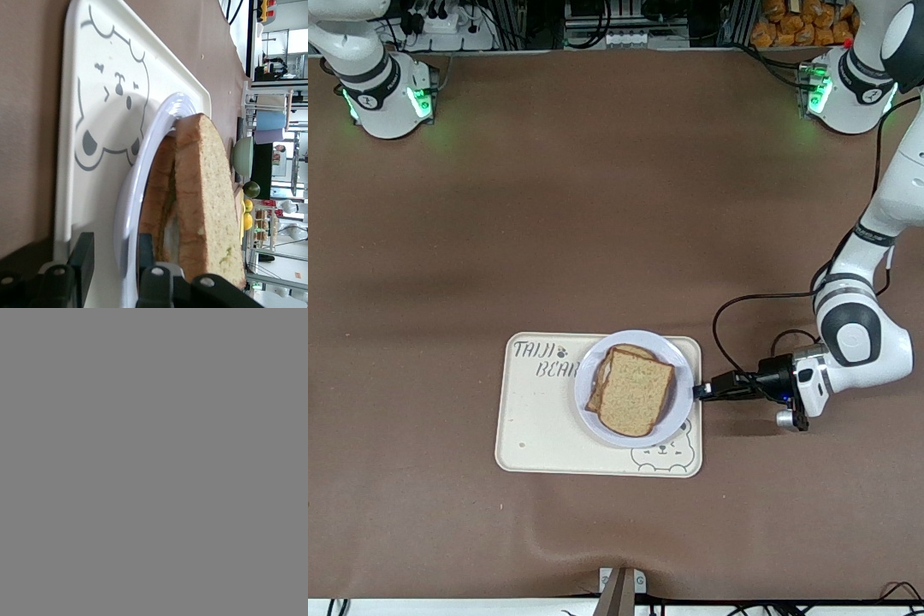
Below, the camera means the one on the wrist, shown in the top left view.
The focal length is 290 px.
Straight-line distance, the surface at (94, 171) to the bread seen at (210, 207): 0.086 meters.
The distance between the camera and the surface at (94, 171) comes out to 0.187 meters.
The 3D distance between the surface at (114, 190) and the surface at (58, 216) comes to 0.069 meters.
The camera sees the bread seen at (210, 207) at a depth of 0.211 meters.
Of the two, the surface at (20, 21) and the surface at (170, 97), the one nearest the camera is the surface at (20, 21).
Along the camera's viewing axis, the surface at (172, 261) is 0.206 meters out.
